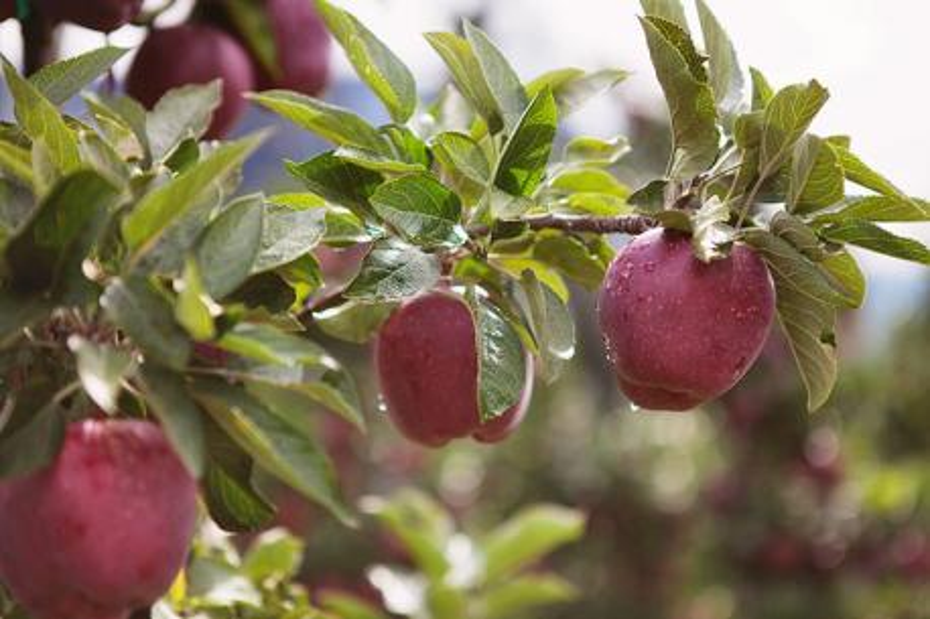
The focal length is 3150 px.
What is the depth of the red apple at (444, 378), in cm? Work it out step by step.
Edges: (376, 368), (533, 368)
Physical size: about 7.3 cm
Size in pixels = 533 - 376 = 157 px
Distance from the camera = focal length * physical size / size in pixels = 3150 * 7.3 / 157 = 146.5 cm
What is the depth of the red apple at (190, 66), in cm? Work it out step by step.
Edges: (136, 52), (246, 105)
Physical size: about 6.4 cm
Size in pixels = sqrt((246 - 136)^2 + (105 - 52)^2) = 122 px
Distance from the camera = focal length * physical size / size in pixels = 3150 * 6.4 / 122 = 165.2 cm
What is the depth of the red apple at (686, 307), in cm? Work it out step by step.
Edges: (674, 230), (674, 410)
Physical size: about 7.8 cm
Size in pixels = 410 - 230 = 180 px
Distance from the camera = focal length * physical size / size in pixels = 3150 * 7.8 / 180 = 136.5 cm
